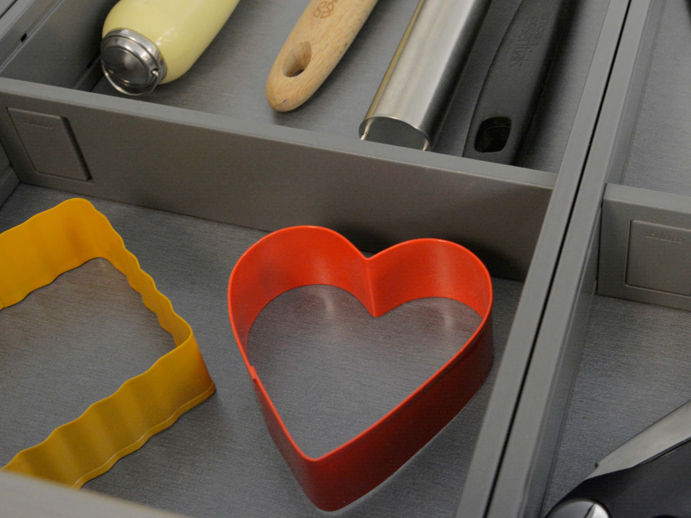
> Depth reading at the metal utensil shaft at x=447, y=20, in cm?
about 57.8 cm
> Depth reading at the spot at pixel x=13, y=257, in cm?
about 52.6 cm
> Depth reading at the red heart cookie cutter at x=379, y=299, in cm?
about 52.4 cm
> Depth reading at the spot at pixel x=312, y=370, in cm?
about 51.0 cm
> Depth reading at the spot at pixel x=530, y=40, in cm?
about 56.7 cm
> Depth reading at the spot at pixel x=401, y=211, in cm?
about 53.0 cm
